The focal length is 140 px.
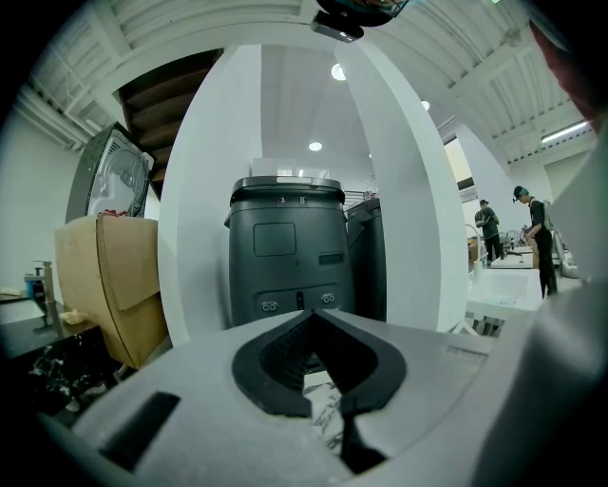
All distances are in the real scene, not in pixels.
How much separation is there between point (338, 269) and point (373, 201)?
502 millimetres

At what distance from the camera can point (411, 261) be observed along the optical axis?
413 mm

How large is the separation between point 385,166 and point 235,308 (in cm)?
82.5

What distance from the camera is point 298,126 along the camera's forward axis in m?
4.350

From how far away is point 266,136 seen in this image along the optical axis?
4.621 meters

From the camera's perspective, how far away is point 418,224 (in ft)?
1.243

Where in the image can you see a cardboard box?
(110,277)

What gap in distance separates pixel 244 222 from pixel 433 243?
632 millimetres

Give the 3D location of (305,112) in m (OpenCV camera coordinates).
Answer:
(-0.095, -4.379, 3.884)

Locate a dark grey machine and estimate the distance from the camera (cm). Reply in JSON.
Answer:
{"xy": [285, 251], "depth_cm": 52.9}

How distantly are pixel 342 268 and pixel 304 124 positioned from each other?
5706 mm

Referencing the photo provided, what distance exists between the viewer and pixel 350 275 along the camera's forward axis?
61.7 cm

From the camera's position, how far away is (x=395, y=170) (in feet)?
1.459

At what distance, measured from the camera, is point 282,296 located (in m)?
0.509

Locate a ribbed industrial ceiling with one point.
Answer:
[190, 28]

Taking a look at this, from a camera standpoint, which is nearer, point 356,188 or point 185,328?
point 185,328

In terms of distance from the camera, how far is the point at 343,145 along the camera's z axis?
515.2 cm

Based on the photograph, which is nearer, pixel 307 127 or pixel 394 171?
pixel 394 171

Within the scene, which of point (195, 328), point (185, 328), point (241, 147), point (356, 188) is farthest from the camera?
point (356, 188)

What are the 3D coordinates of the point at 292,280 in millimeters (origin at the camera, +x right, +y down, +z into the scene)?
(-60, 142, 523)
